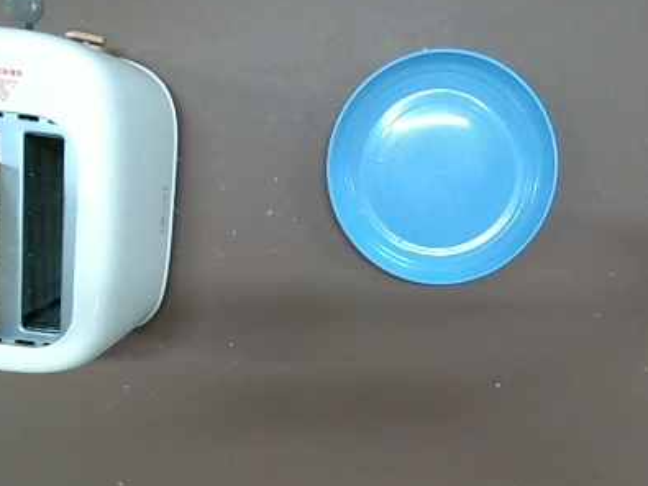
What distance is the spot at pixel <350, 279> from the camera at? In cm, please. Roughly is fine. 58cm from the camera.
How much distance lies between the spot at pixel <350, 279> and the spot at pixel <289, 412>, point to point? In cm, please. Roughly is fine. Just about 14cm.
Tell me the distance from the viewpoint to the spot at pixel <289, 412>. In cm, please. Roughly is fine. The camera is 60cm from the spot at pixel <289, 412>.
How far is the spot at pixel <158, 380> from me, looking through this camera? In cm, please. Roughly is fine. I'd say 60cm.
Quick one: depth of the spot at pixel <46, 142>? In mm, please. I'd estimate 443mm.
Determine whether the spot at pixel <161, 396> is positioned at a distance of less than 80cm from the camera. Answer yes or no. yes
